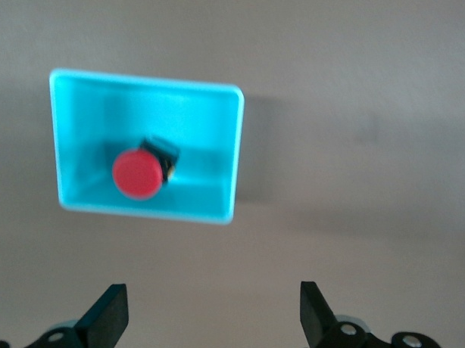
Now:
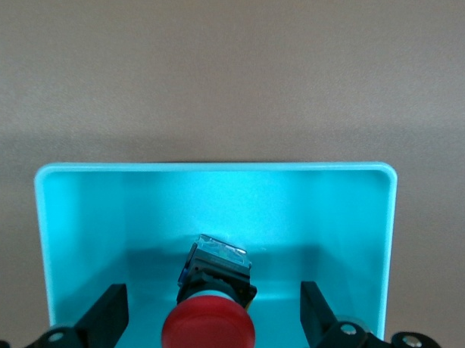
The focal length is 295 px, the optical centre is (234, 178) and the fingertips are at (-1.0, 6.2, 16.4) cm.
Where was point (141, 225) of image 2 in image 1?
[114, 125]
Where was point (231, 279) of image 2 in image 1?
[160, 153]
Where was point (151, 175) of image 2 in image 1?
[122, 90]
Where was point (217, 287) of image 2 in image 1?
[147, 152]
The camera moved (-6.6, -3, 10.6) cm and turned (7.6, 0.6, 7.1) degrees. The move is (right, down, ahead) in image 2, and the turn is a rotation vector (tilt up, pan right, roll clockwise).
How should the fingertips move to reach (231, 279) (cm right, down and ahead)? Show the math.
Same point in image 1: (160, 153)
Lens distortion: small
Without the rotation = (160, 153) rotated by (-7.6, -0.6, -7.1) degrees = (157, 202)
Parallax in y = 202 - 279 = -77 px
Pixels from centre = 202 - 178 = 24 px
Depth = (focal length * move down - pixels from centre * move ahead) / parallax = (295 * (-3) - 24 * 10.6) / (-77) = (-885 - 254.4) / (-77) = -1139.4 / (-77) = 14.8 cm
Right of the camera = (x - centre x) * depth / focal length = (231 - 234) * 14.8 / 295 = -0.2 cm
Down from the camera = (y - centre y) * depth / focal length = (279 - 178) * 14.8 / 295 = 5.1 cm
From the fingertips = (right, down, depth) - fingertips = (-0.2, 5.1, 14.8) - (-1.0, 6.2, 16.4) = (0.8, -1.1, -1.6) cm
If I closed now, would that point be between the fingertips? maybe
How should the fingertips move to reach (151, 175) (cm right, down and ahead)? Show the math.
Same point in image 1: (122, 90)
Lens distortion: small
Without the rotation = (122, 90) rotated by (-7.6, -0.6, -7.1) degrees = (114, 145)
Parallax in x = 114 - 151 = -37 px
Pixels from centre = 114 - 234 = -120 px
Depth = (focal length * move right - pixels from centre * move ahead) / parallax = (295 * (-6.6) - (-120) * 10.6) / (-37) = (-1947 - (-1272)) / (-37) = -675 / (-37) = 18.2 cm
Right of the camera = (x - centre x) * depth / focal length = (151 - 234) * 18.2 / 295 = -5.1 cm
Down from the camera = (y - centre y) * depth / focal length = (175 - 178) * 18.2 / 295 = -0.2 cm
From the fingertips = (right, down, depth) - fingertips = (-5.1, -0.2, 18.2) - (-1.0, 6.2, 16.4) = (-4.1, -6.4, 1.8) cm
If I closed now, would that point be between the fingertips? no
